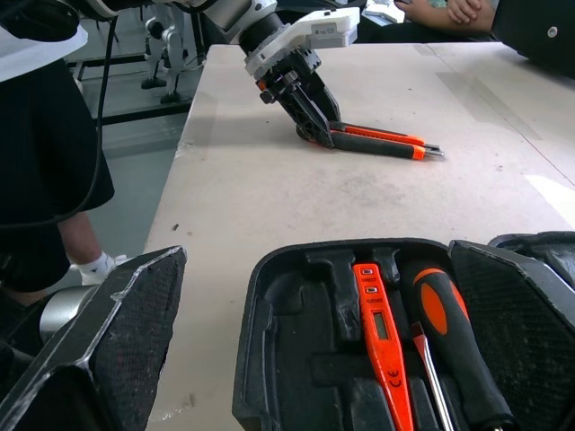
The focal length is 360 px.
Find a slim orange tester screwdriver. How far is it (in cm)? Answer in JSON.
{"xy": [382, 338], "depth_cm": 18.9}
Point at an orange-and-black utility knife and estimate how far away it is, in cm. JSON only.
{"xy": [348, 136], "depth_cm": 34.7}
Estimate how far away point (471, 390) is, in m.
0.17
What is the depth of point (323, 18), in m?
0.30
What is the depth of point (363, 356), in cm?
19.3
